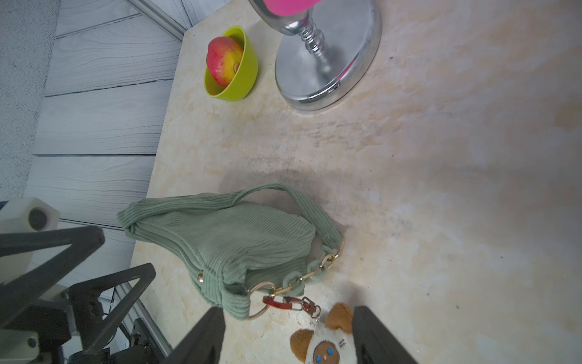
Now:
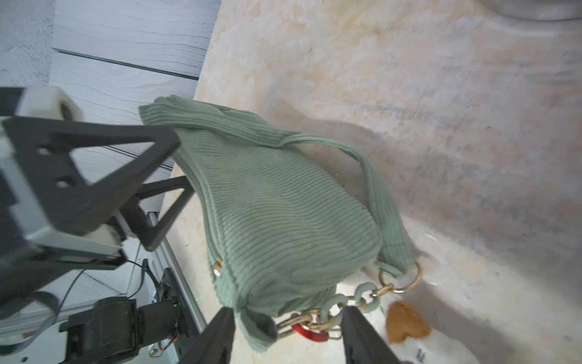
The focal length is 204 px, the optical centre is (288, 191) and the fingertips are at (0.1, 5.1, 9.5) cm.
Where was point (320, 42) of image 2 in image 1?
[227, 125]
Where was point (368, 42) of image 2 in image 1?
[249, 123]
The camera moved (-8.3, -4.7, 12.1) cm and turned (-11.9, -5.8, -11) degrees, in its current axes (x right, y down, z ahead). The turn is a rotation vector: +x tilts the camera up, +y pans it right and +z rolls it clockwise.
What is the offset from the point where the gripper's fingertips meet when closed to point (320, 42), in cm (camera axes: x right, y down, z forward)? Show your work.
In image 1: (227, 125)
Lens distortion: small
Corrected for the turn = (227, 125) rotated by (11.9, 5.8, 11) degrees = (263, 67)
Disparity in x = 263 − 320 = -57 px
Pixels from centre = 263 − 288 = -25 px
Depth = (focal length × move right − pixels from centre × move ahead) ÷ disparity = (204 × (-8.3) − (-25) × 12.1) ÷ (-57) = (-1693.2 − (-302.5)) ÷ (-57) = -1390.7 ÷ (-57) = 24.4 cm
Right of the camera ≈ 3.9 cm
Down from the camera ≈ -16.7 cm
Offset = (right, down, depth) − fingertips = (3.9, -16.7, 24.4) − (0.1, 5.1, 9.5) = (3.8, -21.8, 14.9) cm
If I closed now, would that point be between the fingertips? no
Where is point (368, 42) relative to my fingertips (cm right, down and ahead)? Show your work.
In image 1: (249, 123)
Lens distortion: small
Corrected for the turn = (249, 123) rotated by (11.9, 5.8, 11) degrees = (286, 68)
Disparity in x = 286 − 368 = -82 px
Pixels from centre = 286 − 288 = -2 px
Depth = (focal length × move right − pixels from centre × move ahead) ÷ disparity = (204 × (-8.3) − (-2) × 12.1) ÷ (-82) = (-1693.2 − (-24.2)) ÷ (-82) = -1669 ÷ (-82) = 20.4 cm
Right of the camera ≈ 8.1 cm
Down from the camera ≈ -13.9 cm
Offset = (right, down, depth) − fingertips = (8.1, -13.9, 20.4) − (0.1, 5.1, 9.5) = (8.0, -19.0, 10.9) cm
If I closed now, would that point be between the fingertips? no
